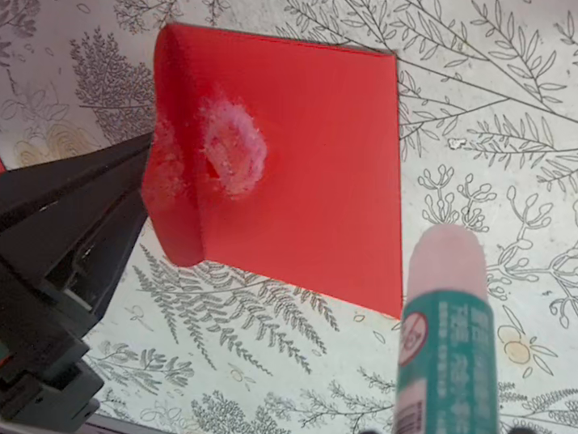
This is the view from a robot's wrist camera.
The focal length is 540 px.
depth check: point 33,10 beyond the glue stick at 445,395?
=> Yes.
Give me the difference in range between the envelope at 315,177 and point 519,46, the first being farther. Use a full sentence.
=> Along the optical axis, the envelope at 315,177 lies beyond point 519,46 by 7.2 centimetres.
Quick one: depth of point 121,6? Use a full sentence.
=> Looking through the camera, point 121,6 is about 25.0 centimetres away.
